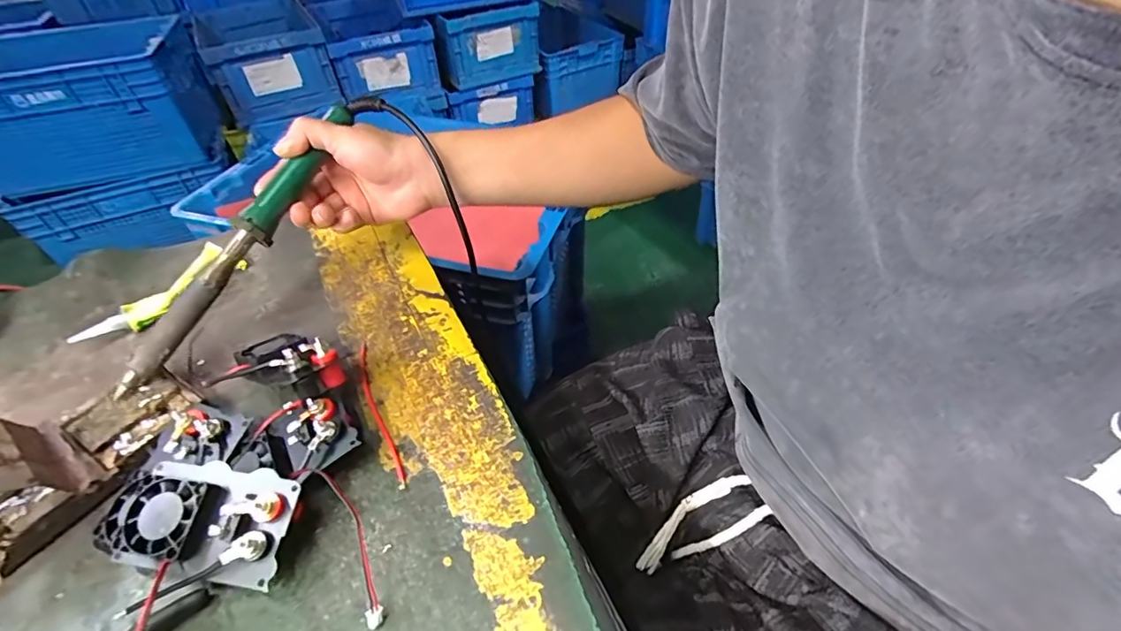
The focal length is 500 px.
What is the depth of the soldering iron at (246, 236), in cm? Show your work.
Opposite edges: (350, 113), (116, 398)
Actual size across the line of sight ~ 27.6 cm
Size in the image = sqrt((350 - 116)**2 + (398 - 113)**2) = 369 px
Depth = focal length * actual size / size in the image = 500 * 27.6 / 369 = 37.4 cm
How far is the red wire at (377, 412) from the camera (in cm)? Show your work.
Opposite edges: (359, 348), (403, 489)
Actual size across the line of sight ~ 10.4 cm
Size in the image = sqrt((403 - 359)**2 + (489 - 348)**2) = 148 px
Depth = focal length * actual size / size in the image = 500 * 10.4 / 148 = 35.1 cm
